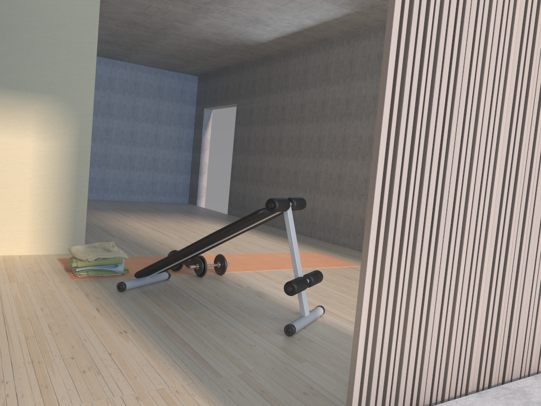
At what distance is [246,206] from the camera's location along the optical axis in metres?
8.20

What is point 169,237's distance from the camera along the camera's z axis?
5543 mm

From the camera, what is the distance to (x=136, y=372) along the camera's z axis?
1989 millimetres

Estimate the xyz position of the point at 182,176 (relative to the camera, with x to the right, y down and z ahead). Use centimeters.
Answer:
(-192, -57, 1023)

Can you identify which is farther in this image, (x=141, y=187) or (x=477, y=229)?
(x=141, y=187)

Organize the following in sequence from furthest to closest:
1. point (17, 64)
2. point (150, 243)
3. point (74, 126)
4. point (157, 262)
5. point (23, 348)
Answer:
point (150, 243) → point (74, 126) → point (17, 64) → point (157, 262) → point (23, 348)

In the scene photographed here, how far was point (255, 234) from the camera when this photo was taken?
253 inches

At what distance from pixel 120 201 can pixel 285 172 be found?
3.86 meters

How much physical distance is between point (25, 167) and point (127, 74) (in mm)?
5975

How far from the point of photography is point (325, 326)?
2.81m

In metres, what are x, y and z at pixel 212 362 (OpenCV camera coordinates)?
(-0.27, 0.74, 2.16)

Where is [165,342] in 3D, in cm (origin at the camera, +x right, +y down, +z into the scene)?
(-53, 70, 234)

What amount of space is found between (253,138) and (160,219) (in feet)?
7.01

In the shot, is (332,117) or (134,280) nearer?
(134,280)

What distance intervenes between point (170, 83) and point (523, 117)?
9.11m

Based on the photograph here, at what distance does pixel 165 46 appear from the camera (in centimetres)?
771

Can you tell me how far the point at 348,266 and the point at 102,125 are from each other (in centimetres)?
643

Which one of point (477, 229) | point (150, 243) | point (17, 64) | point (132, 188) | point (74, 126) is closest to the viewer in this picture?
point (477, 229)

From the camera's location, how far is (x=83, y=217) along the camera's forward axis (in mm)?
4193

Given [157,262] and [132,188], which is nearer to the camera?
[157,262]

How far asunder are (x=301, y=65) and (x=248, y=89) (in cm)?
156

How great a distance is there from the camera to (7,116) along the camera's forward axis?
12.4ft

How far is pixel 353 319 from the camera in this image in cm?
301
